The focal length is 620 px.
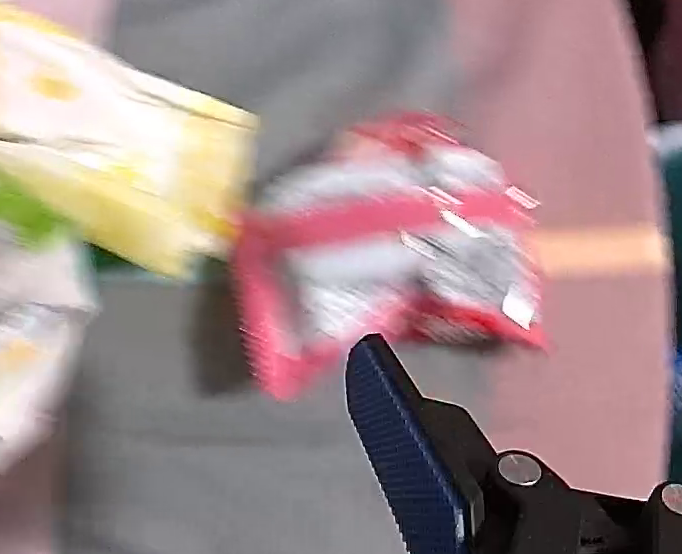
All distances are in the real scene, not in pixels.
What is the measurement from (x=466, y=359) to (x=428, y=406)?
0.134 meters

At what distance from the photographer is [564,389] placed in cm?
23.3

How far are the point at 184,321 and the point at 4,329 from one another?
0.267 ft

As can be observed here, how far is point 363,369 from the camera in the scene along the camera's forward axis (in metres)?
0.113

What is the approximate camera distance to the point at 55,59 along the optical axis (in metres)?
0.180

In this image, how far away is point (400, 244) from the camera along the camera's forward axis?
195mm

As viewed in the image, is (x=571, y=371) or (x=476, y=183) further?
(x=571, y=371)

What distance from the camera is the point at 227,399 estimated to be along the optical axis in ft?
0.705

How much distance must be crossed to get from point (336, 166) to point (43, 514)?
16.5cm

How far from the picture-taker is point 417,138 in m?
0.217

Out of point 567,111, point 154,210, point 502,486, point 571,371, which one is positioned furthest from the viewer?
point 567,111

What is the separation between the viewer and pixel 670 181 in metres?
0.364

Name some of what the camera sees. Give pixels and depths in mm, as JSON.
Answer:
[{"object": "desk", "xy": [264, 545], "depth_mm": 207}, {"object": "pink-and-silver crinkled foil wrapper", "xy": [384, 245], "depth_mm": 195}]

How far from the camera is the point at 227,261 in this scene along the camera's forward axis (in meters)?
0.224

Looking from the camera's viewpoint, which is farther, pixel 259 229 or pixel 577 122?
pixel 577 122

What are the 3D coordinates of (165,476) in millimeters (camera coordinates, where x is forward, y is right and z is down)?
(207, -59, 73)

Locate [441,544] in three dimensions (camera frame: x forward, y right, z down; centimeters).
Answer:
(8.1, 1.6, 3.7)

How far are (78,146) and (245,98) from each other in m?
0.082
